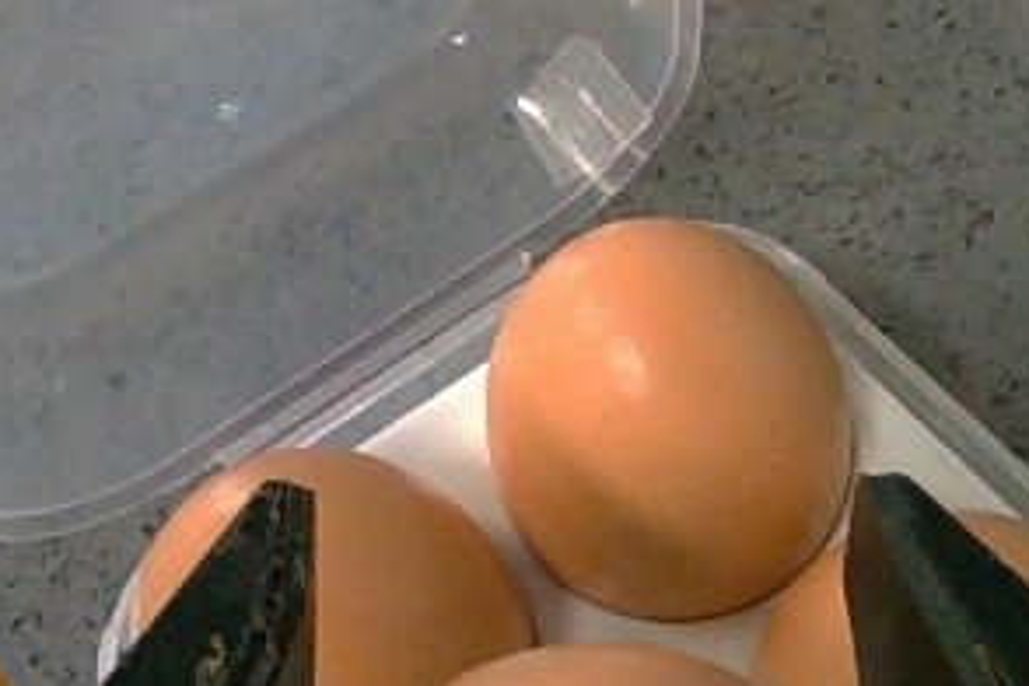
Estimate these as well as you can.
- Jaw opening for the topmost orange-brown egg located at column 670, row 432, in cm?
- 4.0 centimeters
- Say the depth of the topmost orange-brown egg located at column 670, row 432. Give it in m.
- 0.146 meters
